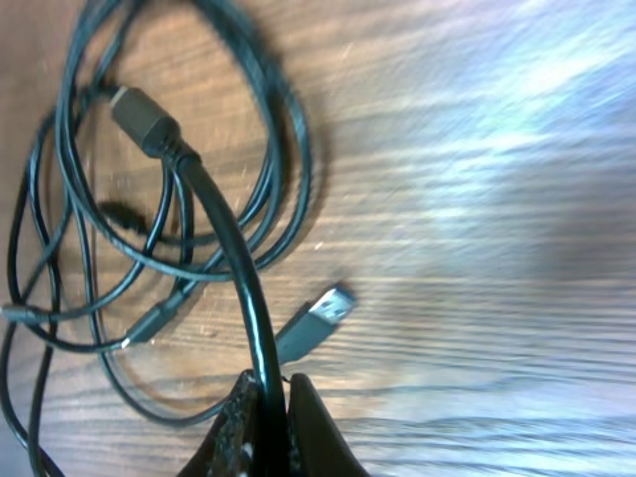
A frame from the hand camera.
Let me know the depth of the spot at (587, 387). 13.6cm
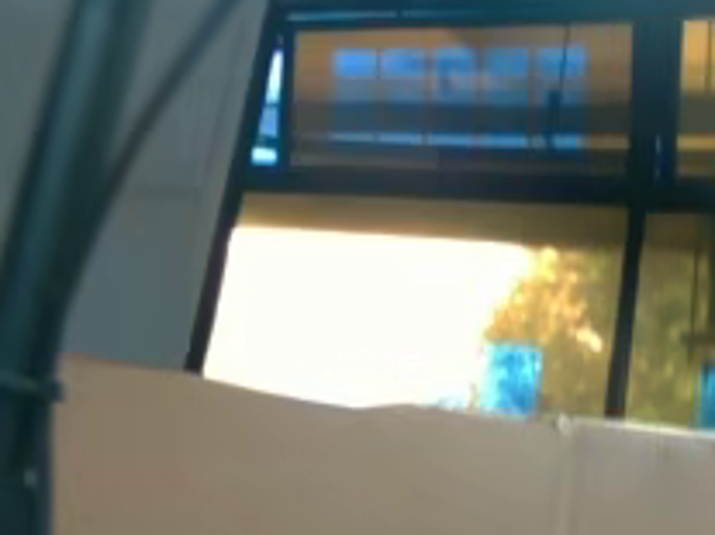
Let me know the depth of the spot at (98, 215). 27.0cm
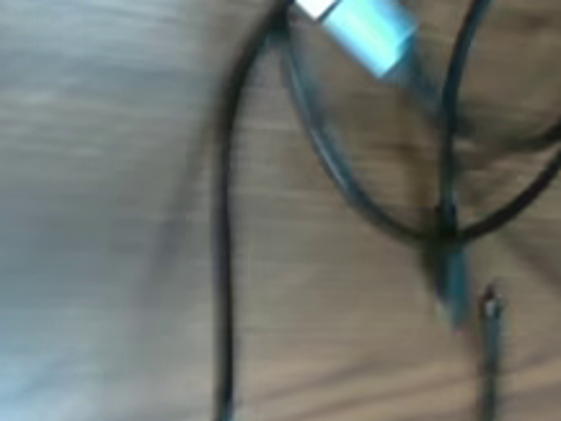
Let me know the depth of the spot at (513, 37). 26.8cm
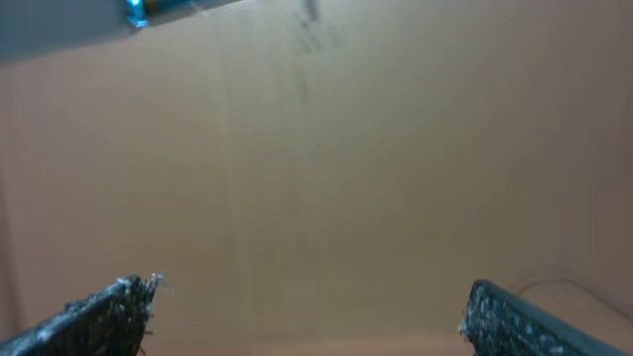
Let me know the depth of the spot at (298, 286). 71.3cm
